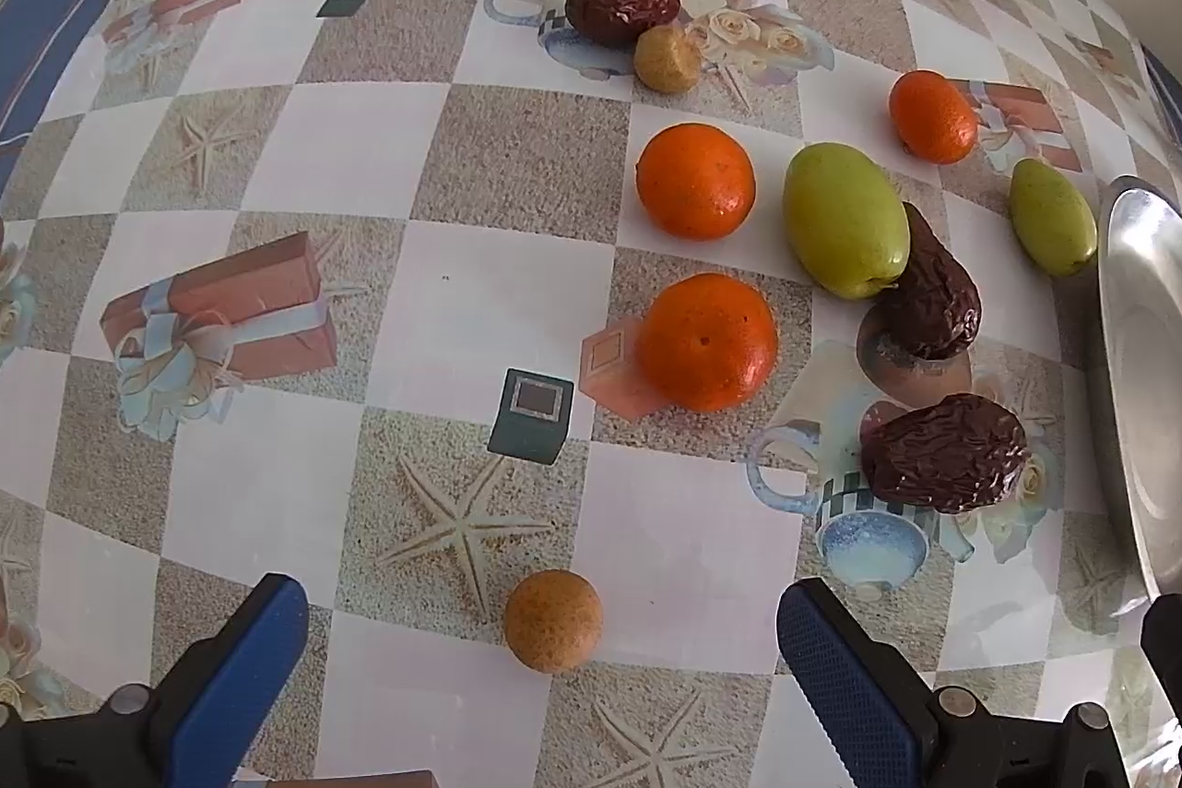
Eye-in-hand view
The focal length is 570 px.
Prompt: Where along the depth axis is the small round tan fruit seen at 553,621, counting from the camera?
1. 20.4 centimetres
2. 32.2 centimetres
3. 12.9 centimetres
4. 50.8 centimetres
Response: 3

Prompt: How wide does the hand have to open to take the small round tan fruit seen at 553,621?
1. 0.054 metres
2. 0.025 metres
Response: 2

